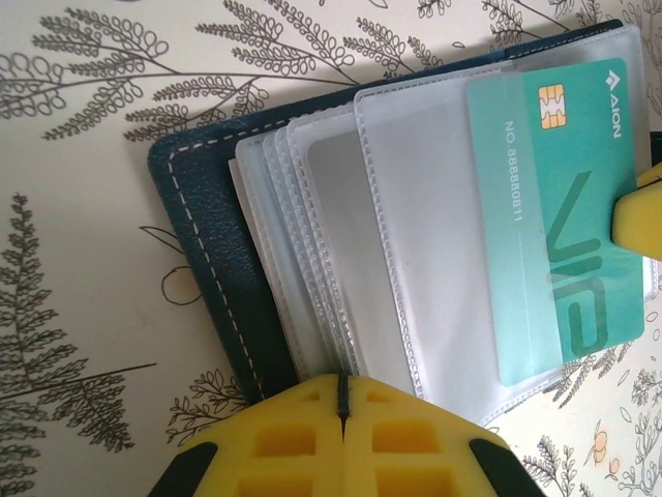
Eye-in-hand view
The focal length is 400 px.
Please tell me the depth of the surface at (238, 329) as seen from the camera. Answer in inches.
3 in

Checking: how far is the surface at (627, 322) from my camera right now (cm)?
13 cm

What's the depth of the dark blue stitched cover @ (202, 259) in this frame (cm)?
8 cm

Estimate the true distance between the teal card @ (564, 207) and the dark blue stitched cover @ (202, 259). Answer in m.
0.10 m

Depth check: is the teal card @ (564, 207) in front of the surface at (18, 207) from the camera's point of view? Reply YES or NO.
NO

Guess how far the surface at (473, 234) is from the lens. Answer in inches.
4 in

